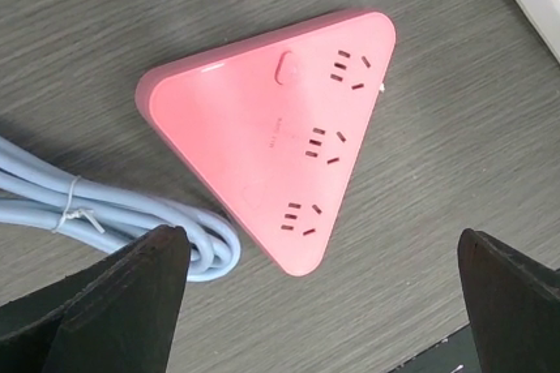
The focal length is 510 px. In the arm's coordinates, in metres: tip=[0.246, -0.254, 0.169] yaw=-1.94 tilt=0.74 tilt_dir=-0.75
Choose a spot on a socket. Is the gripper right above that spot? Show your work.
Socket: pixel (264, 114)
Spot straight below the gripper: (250, 167)
Error right in the picture: about 0.007 m
Error up in the picture: about 0.026 m
Picture right, in the arm's axes = (cos(yaw), sin(yaw)) = (cos(-1.94), sin(-1.94)) = (-0.361, -0.933)
Picture up, in the arm's axes = (-sin(yaw), cos(yaw)) = (0.933, -0.361)
Move = error right * picture right + error up * picture up = 0.007 * (-0.361, -0.933) + 0.026 * (0.933, -0.361) = (0.022, -0.016) m
New position = tip + move = (0.246, -0.254) + (0.022, -0.016) = (0.268, -0.270) m
Length of the move = sqrt(0.022^2 + (-0.016)^2) = 0.027 m
Lined up (within 0.02 m)? 0.027 >= 0.02, so no
